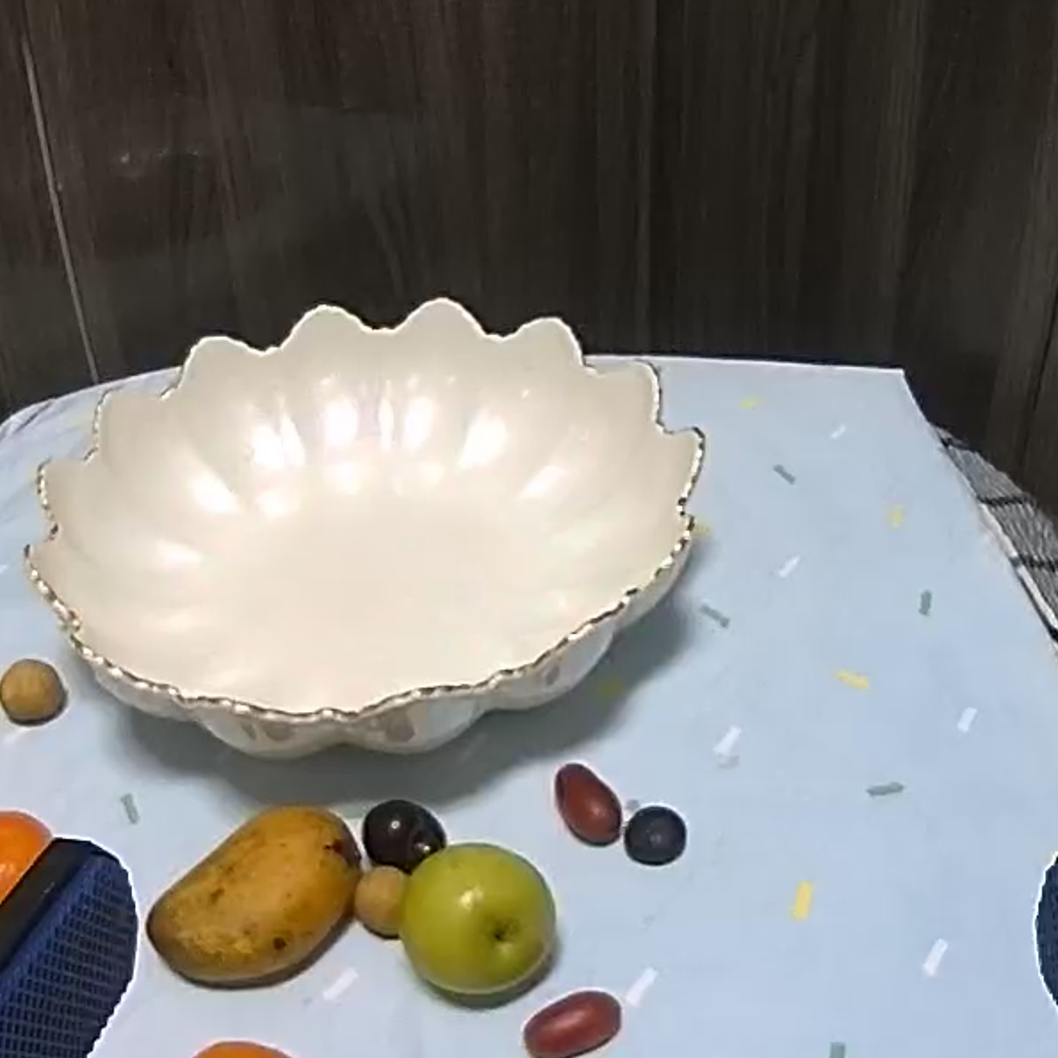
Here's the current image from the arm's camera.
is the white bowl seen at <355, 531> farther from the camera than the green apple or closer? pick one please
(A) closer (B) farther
B
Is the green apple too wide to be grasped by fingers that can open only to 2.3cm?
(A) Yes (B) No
A
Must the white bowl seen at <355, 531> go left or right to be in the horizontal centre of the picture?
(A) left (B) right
B
